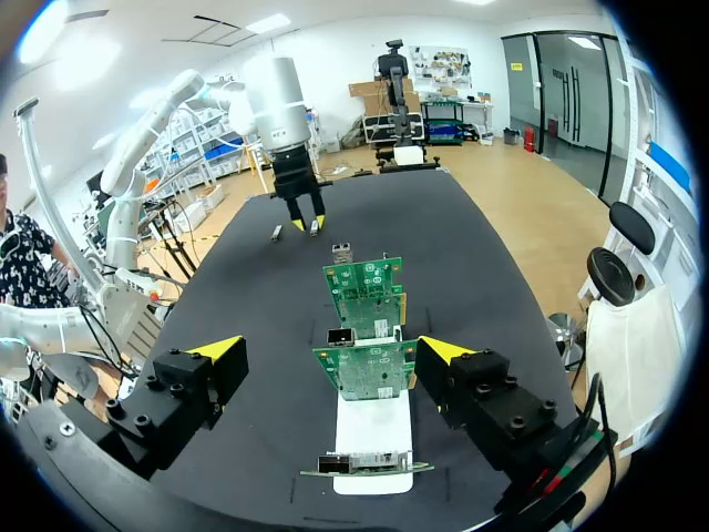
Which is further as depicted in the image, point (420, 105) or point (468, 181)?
point (420, 105)

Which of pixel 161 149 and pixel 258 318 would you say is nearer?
pixel 258 318

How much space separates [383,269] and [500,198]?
2.278 metres

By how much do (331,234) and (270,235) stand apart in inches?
6.21

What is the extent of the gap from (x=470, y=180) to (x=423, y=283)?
7.918 feet

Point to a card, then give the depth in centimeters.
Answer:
[366, 370], 15.0 centimeters

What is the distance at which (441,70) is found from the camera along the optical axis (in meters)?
2.691

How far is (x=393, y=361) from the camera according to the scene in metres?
0.141

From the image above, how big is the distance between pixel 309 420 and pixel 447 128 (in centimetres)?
400.4

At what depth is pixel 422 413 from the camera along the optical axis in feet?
0.654

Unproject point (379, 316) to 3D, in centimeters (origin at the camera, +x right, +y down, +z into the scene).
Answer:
(4.0, 5.9, 23.3)

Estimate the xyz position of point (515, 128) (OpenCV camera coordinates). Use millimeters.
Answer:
(3373, -2515, 3008)

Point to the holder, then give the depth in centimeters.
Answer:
(372, 427), 19.5 centimeters

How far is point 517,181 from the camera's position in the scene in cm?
200.5

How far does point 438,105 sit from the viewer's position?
2.945 m

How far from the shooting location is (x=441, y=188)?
55.7 cm

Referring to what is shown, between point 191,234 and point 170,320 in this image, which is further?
point 191,234

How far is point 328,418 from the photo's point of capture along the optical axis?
217mm

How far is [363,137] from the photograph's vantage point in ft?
11.417
